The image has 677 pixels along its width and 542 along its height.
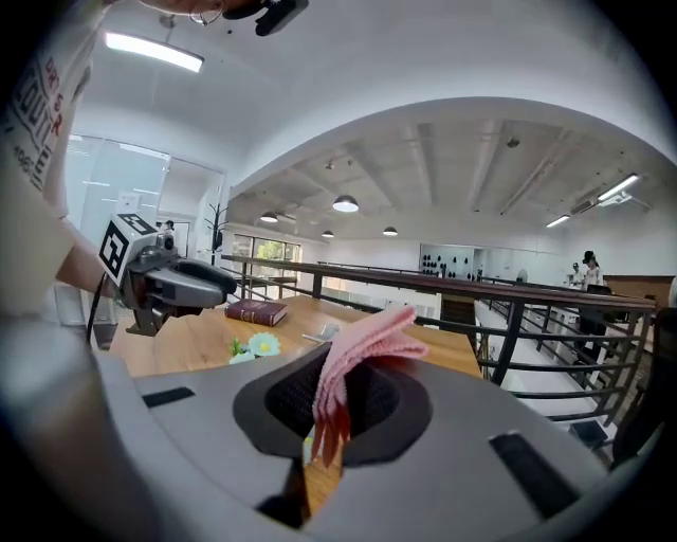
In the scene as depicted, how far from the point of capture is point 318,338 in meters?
0.524

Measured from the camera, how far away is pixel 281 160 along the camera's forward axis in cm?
158.4

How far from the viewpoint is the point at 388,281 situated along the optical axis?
90.5 cm

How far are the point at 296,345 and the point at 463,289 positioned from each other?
0.797m

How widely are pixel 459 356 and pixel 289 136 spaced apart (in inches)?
90.01

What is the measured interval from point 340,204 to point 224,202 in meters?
2.041

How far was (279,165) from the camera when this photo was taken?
1.686 metres

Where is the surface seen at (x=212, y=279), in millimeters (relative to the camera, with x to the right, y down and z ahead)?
(-171, 18, 181)

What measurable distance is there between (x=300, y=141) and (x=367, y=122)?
2.306 ft

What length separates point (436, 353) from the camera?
0.460m

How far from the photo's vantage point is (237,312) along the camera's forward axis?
22.38 inches

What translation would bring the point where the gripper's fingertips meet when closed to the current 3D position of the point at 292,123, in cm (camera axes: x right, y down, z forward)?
(-55.4, -175.4, 137.6)

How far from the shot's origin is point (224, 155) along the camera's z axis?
200.8cm

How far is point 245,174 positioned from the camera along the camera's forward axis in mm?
2007

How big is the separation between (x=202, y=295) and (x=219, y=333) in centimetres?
43.7

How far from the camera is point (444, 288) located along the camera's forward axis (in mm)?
734

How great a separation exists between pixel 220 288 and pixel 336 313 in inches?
27.75

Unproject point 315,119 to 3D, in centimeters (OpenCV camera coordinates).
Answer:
(-23.9, -146.9, 125.1)

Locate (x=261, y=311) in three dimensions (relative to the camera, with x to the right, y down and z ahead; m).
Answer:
(-0.310, 0.179, 0.587)
